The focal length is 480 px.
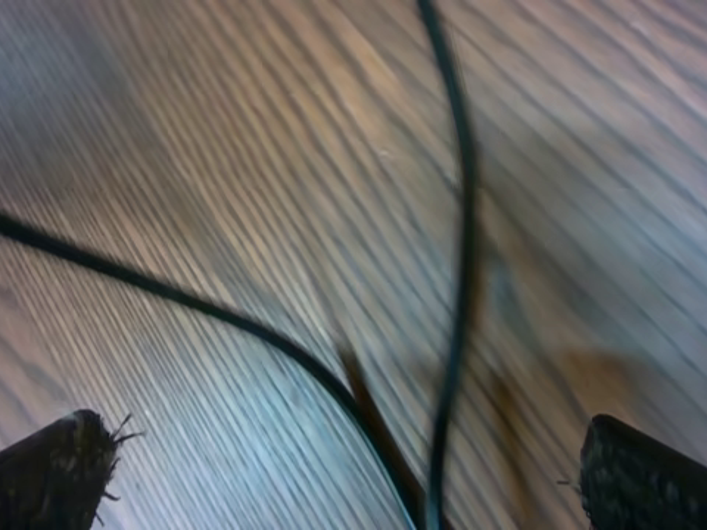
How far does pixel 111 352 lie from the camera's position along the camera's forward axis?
17.2 cm

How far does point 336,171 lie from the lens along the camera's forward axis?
0.473 ft

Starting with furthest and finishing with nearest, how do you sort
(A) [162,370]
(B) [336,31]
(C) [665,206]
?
(A) [162,370], (B) [336,31], (C) [665,206]

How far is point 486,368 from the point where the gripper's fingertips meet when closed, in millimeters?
53

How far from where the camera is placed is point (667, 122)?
0.117 m

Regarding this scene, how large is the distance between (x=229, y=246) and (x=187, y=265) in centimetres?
1.7

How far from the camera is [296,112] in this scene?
0.484 ft

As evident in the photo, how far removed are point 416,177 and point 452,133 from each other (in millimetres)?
16

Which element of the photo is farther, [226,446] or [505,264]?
[226,446]

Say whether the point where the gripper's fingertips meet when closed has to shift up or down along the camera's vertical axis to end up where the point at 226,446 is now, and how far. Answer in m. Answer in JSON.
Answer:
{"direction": "down", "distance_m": 0.026}

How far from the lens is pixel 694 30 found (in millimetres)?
115

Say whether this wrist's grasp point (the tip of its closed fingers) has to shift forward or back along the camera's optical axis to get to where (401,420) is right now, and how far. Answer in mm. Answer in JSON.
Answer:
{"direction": "forward", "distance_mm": 45}

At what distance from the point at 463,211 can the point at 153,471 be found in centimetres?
13.8

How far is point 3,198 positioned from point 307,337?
0.139m

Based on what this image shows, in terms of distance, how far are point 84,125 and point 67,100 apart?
0.013 meters

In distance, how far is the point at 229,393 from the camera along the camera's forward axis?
158 mm

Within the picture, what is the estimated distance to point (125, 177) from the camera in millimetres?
168

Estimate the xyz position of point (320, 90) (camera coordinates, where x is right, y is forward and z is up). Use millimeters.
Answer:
(-10, 145, 53)

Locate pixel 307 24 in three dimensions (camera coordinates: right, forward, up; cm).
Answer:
(-1.4, 14.6, 7.4)

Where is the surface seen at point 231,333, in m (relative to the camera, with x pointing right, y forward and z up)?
(-0.040, 0.157, -0.022)

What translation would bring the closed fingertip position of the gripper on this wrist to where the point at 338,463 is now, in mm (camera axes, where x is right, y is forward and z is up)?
(-4, 51, -26)

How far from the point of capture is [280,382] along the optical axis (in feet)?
0.497

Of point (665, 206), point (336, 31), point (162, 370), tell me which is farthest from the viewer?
point (162, 370)

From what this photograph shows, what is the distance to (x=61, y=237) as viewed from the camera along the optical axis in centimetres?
17.9

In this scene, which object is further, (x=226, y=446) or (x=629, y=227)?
(x=226, y=446)

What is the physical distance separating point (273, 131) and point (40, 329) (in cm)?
12.1

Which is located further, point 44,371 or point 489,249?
point 44,371
